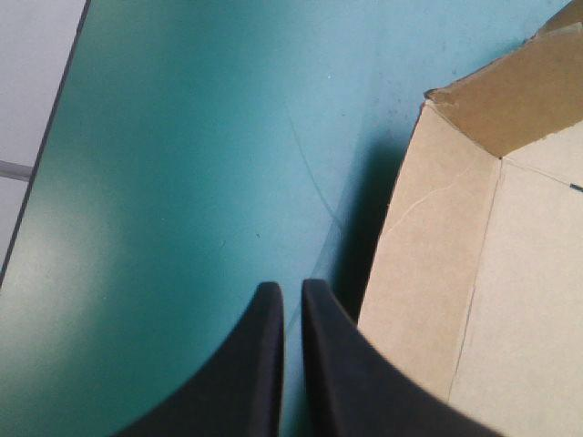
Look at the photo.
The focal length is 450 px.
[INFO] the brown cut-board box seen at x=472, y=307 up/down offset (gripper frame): down: 0.122 m
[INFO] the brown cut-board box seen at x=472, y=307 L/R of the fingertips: right
